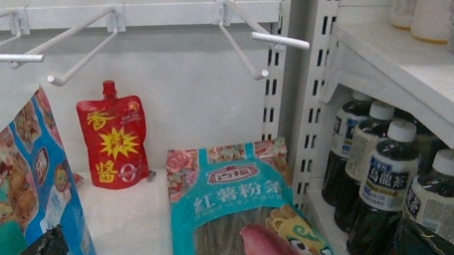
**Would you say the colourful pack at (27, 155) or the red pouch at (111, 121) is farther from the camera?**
It would be the red pouch.

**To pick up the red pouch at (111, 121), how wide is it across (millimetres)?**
It's about 94 mm across.

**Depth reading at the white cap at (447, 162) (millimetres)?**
Approximately 419 mm.

